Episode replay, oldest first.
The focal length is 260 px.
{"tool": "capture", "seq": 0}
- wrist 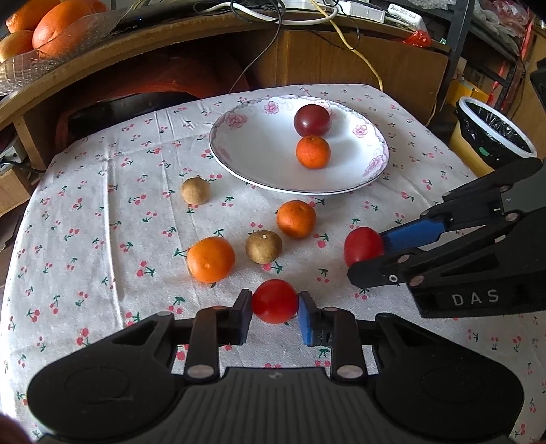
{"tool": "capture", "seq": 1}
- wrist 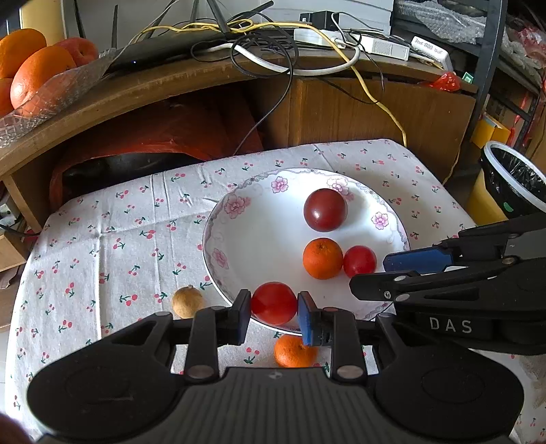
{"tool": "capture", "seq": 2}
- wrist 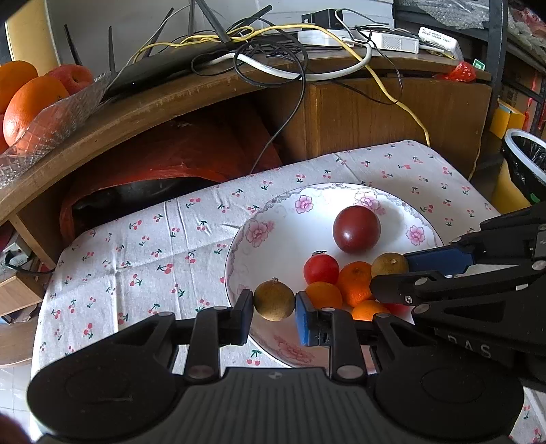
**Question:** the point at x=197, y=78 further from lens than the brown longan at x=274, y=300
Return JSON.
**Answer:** {"answer": true}

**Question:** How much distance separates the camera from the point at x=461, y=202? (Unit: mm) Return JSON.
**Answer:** {"answer_mm": 248}

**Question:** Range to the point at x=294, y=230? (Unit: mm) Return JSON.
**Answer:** {"answer_mm": 241}

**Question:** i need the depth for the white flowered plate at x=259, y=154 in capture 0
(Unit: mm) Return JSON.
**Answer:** {"answer_mm": 256}

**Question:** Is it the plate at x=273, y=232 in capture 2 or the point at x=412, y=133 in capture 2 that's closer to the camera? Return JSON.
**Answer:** {"answer": "plate at x=273, y=232 in capture 2"}

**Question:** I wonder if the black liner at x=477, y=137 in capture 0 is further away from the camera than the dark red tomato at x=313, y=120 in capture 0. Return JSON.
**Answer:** {"answer": true}

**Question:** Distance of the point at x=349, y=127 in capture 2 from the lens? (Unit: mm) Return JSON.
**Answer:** {"answer_mm": 305}

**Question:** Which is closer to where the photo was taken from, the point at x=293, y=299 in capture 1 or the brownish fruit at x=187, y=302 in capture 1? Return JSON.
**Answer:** {"answer": "point at x=293, y=299 in capture 1"}

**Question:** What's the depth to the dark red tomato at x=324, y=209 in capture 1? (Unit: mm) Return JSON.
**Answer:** {"answer_mm": 225}

